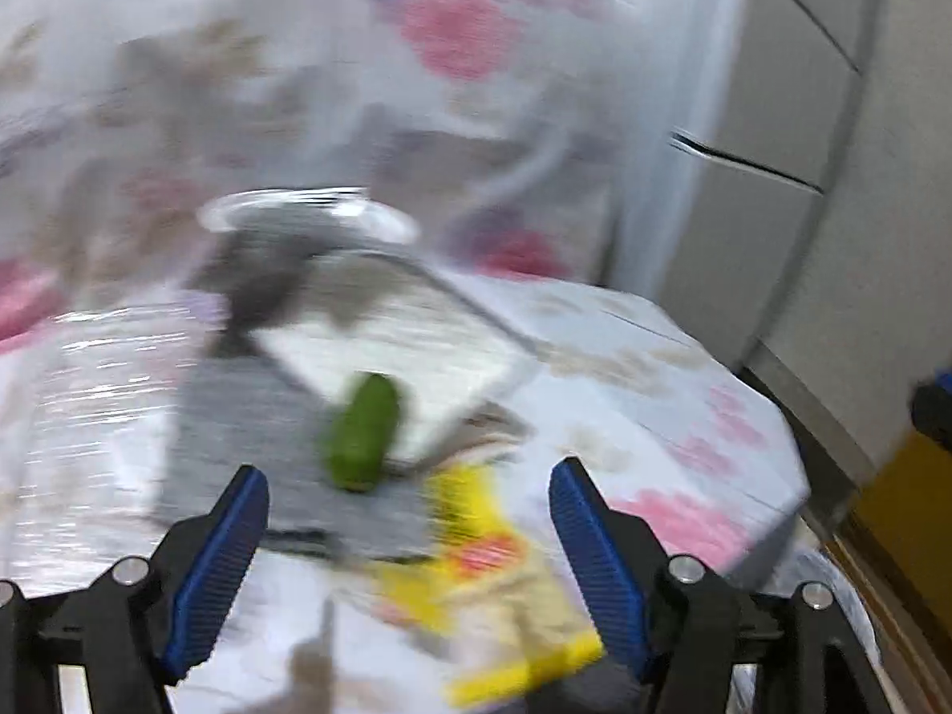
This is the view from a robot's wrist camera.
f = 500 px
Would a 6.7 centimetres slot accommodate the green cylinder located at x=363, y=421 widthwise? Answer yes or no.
yes

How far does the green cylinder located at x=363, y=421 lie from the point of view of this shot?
It's about 22.8 centimetres away.

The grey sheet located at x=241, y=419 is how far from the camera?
Somewhere near 22.8 centimetres.

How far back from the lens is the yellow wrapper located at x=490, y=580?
I'd say 20.1 centimetres.

